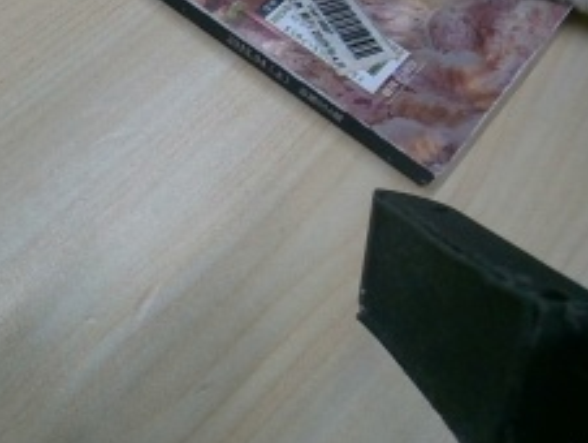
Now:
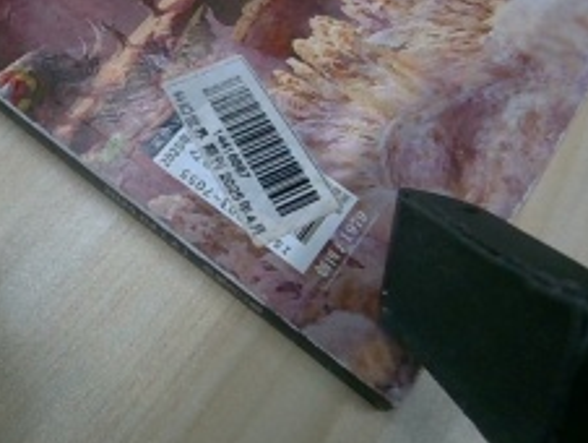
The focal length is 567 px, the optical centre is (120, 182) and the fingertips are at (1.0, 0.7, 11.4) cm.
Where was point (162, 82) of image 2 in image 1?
out of view
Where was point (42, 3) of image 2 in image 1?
out of view
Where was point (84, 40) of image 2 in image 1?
out of view
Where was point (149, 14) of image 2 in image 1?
out of view
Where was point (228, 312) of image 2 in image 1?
[314, 126]
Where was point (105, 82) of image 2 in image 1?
out of view
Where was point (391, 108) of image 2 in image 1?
[433, 2]
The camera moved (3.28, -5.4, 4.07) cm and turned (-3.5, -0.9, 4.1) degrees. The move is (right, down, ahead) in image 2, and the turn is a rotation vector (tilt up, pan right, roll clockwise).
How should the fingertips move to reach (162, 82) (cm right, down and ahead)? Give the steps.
In image 1: out of view, so can't triangulate
Estimated depth ≈ 12.2 cm
Right of the camera = (x − centre x) × depth ÷ focal length = (162 − 120) × 12.2 ÷ 567 = 0.9 cm
Down from the camera = (y − centre y) × depth ÷ focal length = (82 − 182) × 12.2 ÷ 567 = -2.2 cm
From the fingertips = (right, down, depth) − fingertips = (0.9, -2.2, 12.2) − (1.0, 0.7, 11.4) = (-0.1, -2.9, 0.8) cm
If I closed now, would that point be between the fingertips? no
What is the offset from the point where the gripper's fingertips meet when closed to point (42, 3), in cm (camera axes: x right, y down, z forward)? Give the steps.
In image 1: out of view, so can't triangulate
Estimated depth ≈ 13.0 cm
Right of the camera = (x − centre x) × depth ÷ focal length = (42 − 120) × 13.0 ÷ 567 = -1.8 cm
Down from the camera = (y − centre y) × depth ÷ focal length = (3 − 182) × 13.0 ÷ 567 = -4.1 cm
From the fingertips = (right, down, depth) − fingertips = (-1.8, -4.1, 13.0) − (1.0, 0.7, 11.4) = (-2.8, -4.8, 1.6) cm
If I closed now, would that point be between the fingertips? no
